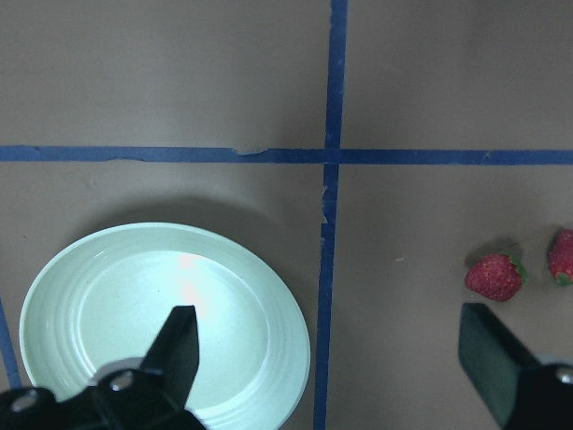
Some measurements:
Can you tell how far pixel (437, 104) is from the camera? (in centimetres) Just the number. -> 26.5
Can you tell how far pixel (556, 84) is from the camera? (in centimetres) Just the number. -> 26.1
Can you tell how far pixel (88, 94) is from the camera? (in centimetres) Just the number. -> 26.6
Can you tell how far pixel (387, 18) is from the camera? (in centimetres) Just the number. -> 24.9
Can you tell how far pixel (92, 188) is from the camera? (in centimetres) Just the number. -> 28.6
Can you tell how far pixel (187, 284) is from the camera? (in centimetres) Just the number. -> 30.2
